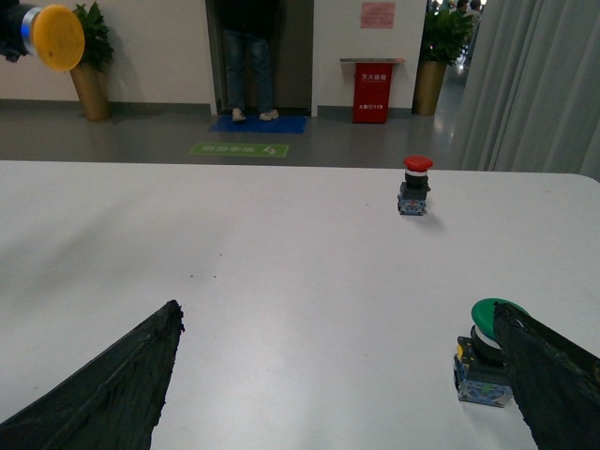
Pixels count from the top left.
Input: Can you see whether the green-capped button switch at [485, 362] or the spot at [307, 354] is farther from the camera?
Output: The spot at [307, 354]
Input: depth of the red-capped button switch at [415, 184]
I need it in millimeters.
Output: ~488 mm
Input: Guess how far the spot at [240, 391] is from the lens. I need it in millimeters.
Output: ~277 mm
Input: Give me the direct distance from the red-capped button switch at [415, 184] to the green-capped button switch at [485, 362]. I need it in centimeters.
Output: ~28.4 cm
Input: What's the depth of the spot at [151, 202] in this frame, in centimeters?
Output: ~54.6 cm
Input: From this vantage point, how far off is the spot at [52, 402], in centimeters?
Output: ~6.3 cm
